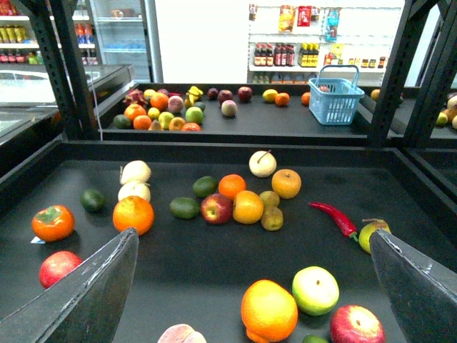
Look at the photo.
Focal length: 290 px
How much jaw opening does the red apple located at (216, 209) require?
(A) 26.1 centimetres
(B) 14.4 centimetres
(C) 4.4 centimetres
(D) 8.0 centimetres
(D) 8.0 centimetres
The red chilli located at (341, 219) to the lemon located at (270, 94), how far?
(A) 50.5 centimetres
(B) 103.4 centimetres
(B) 103.4 centimetres
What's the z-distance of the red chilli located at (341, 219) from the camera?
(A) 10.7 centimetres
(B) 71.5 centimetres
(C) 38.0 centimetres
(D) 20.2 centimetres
(B) 71.5 centimetres
